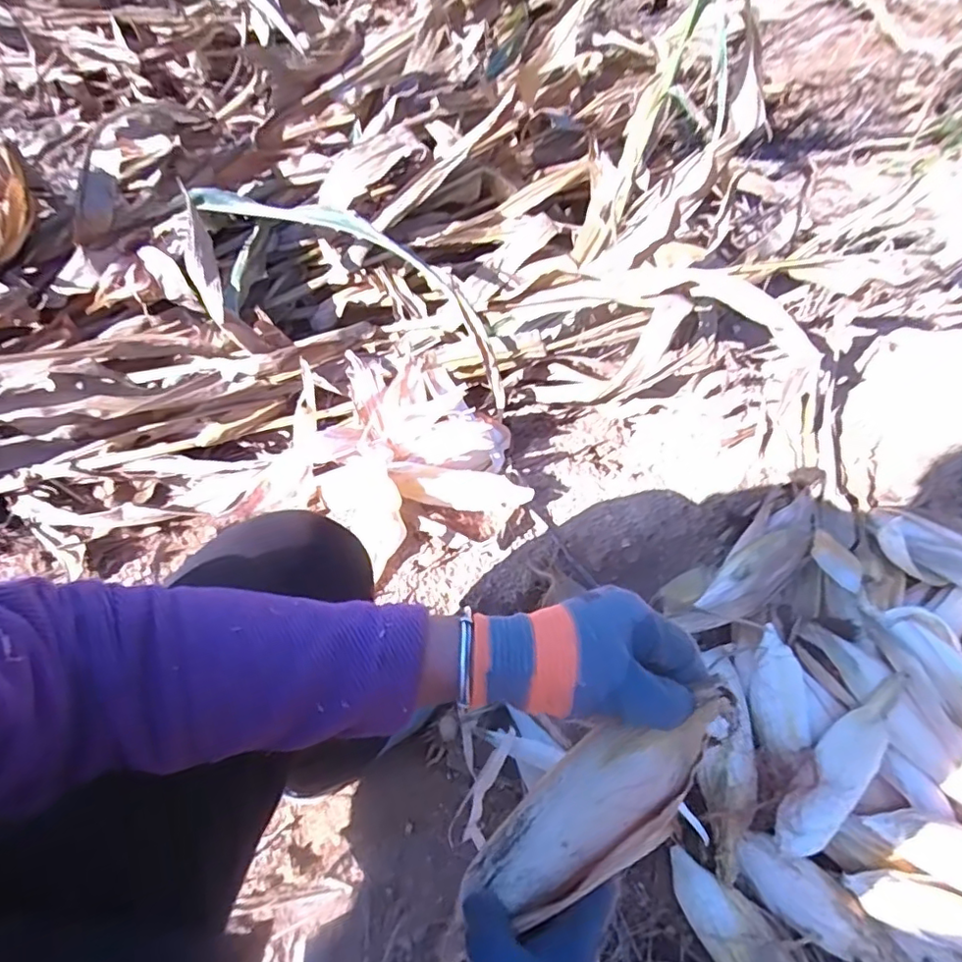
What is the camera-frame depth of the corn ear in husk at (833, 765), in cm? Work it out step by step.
Edges: (902, 676), (786, 854)
Real span across the view ~ 23.7 cm
Span in pixels = sqrt((902 - 786)**2 + (854 - 676)**2) = 212 px
Focal length ~ 580 px
Depth = focal length * real span / span in pixels = 580 * 23.7 / 212 = 64.8 cm
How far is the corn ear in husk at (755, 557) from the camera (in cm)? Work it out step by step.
Edges: (811, 497), (720, 618)
Real span across the view ~ 20.2 cm
Span in pixels = sqrt((811 - 720)**2 + (618 - 497)**2) = 151 px
Depth = focal length * real span / span in pixels = 580 * 20.2 / 151 = 77.6 cm
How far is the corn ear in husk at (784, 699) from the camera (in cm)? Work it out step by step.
Edges: (766, 623), (785, 791)
Real span across the view ~ 19.8 cm
Span in pixels = sqrt((785 - 766)**2 + (791 - 623)**2) = 169 px
Depth = focal length * real span / span in pixels = 580 * 19.8 / 169 = 68.0 cm
